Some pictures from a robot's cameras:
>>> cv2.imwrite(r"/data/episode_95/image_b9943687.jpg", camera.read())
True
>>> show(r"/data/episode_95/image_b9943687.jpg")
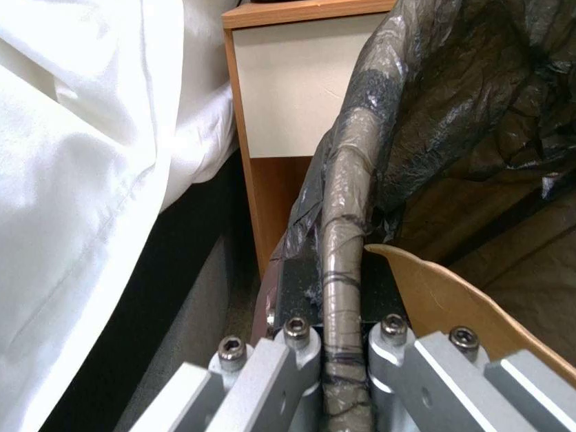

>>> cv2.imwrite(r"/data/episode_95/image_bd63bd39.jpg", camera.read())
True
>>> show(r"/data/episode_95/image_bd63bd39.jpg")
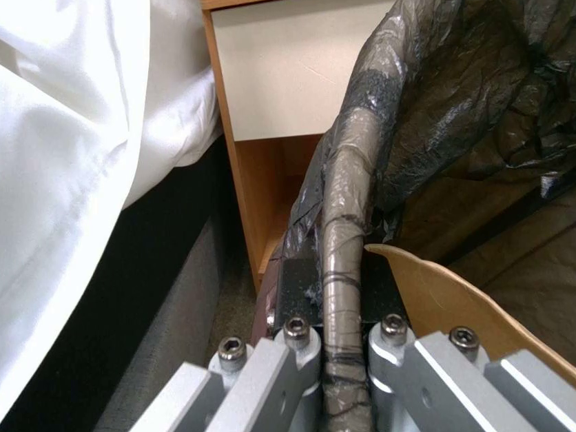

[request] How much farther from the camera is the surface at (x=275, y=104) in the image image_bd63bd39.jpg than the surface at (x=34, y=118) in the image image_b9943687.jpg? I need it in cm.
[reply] 31.9
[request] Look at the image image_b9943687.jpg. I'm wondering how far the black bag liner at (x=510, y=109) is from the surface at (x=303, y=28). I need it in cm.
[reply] 32.2
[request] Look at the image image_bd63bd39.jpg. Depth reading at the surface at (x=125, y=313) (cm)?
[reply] 35.6
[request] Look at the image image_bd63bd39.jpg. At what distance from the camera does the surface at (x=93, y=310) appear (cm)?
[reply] 30.5
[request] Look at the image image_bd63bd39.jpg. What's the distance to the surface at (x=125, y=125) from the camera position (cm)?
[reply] 23.3
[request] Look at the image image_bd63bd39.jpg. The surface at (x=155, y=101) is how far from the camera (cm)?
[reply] 39.6
